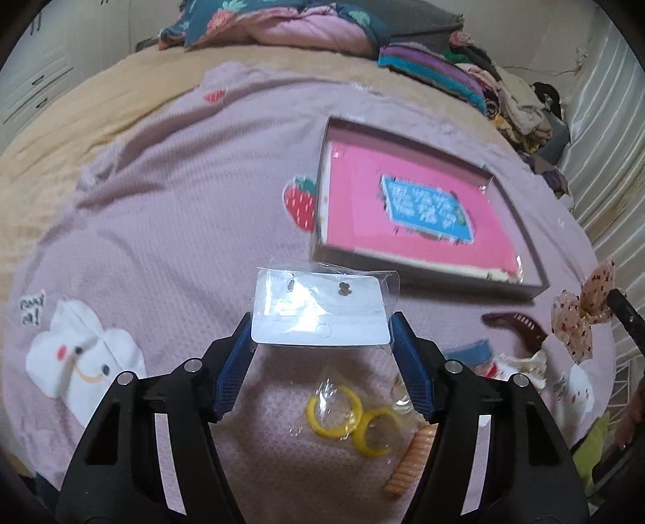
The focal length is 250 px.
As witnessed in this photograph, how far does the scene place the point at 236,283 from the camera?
181 millimetres

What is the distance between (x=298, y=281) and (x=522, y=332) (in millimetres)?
263

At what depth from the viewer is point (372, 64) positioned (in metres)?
0.860

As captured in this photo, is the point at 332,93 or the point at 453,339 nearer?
the point at 453,339

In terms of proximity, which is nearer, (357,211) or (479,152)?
(357,211)

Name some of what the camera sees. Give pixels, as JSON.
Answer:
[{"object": "clear plastic sleeve", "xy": [321, 312]}]

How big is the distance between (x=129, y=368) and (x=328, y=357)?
0.150 m

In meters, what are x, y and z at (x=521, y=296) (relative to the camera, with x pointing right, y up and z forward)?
(0.243, -0.048, 0.228)

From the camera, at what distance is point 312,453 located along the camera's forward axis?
0.407ft

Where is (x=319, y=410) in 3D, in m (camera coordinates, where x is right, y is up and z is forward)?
(-0.002, -0.101, 0.141)

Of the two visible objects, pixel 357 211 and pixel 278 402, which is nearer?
pixel 278 402

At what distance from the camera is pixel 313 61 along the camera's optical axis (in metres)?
0.691

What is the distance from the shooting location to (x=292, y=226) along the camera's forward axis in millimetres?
226

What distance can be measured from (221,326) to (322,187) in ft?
0.586

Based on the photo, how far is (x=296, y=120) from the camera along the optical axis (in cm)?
32.7

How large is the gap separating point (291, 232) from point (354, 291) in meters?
0.125

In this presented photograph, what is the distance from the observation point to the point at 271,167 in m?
0.259

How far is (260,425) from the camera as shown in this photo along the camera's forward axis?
0.129m
